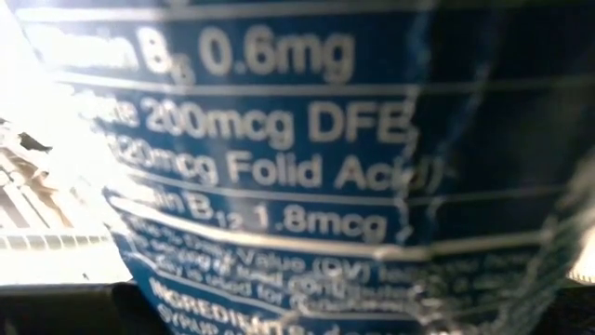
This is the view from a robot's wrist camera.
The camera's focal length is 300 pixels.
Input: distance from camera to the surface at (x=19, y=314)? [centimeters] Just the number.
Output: 3.6
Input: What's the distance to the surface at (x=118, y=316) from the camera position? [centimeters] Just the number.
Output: 3.6
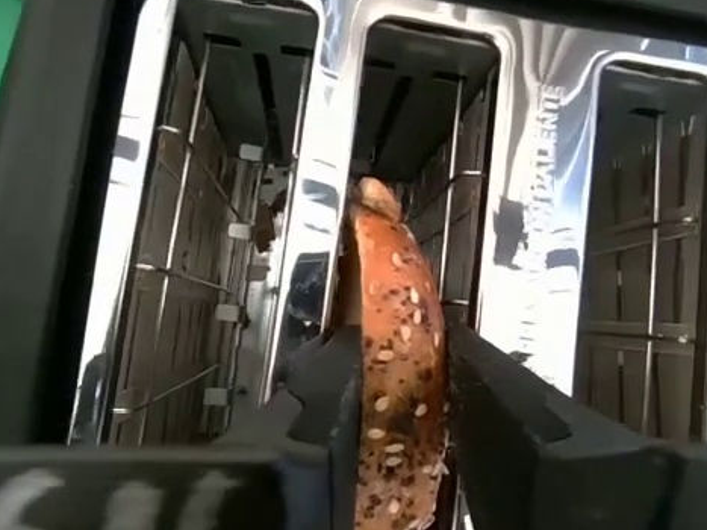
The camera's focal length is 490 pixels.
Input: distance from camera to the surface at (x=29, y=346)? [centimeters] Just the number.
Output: 9.6
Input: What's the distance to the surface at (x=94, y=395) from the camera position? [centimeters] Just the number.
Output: 9.8
